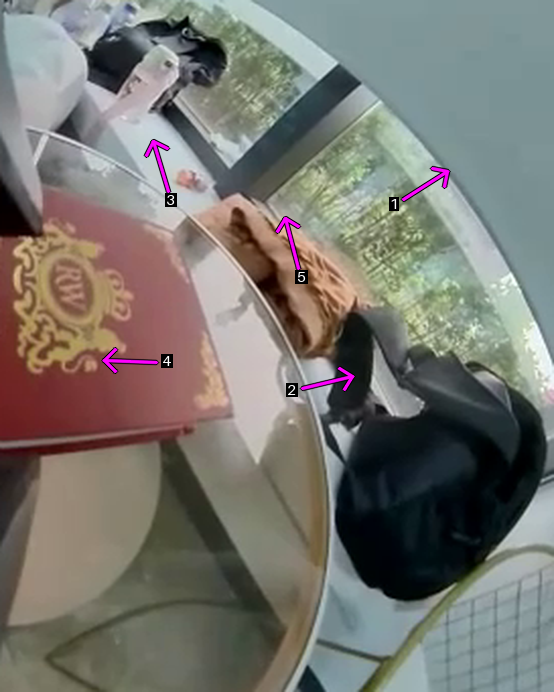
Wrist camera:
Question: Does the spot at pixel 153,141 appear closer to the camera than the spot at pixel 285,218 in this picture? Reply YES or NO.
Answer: YES

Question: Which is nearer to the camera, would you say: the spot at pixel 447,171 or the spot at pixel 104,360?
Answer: The spot at pixel 104,360, by the look of it.

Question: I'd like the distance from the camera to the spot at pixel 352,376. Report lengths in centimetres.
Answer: About 58.8 cm from the camera.

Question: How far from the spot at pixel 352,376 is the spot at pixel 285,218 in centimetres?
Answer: Straight line: 48.3 cm.

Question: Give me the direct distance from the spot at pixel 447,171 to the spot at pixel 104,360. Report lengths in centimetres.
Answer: About 60.2 cm.

